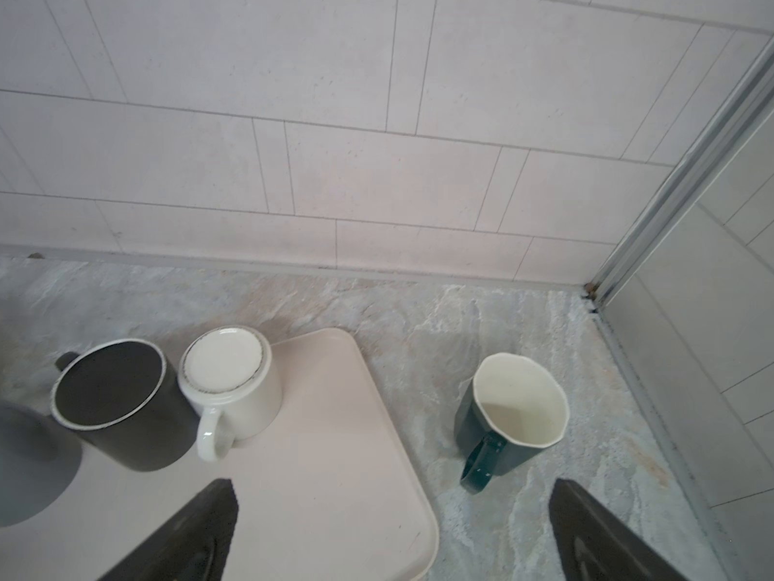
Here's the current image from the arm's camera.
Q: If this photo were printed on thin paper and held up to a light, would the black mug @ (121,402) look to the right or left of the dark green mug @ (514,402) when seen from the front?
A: Left
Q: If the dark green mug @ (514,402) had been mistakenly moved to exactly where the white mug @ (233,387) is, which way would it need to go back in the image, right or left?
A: Right
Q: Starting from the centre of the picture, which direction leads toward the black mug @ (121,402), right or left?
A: Left
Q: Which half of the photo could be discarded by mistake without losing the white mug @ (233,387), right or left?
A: Right
